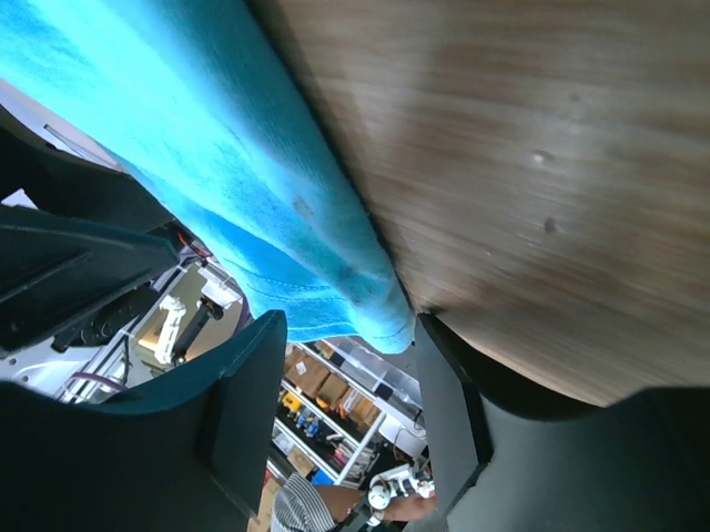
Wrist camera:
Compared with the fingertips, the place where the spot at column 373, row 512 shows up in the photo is lower.
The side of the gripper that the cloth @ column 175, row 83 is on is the left.
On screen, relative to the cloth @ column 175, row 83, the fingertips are lower.
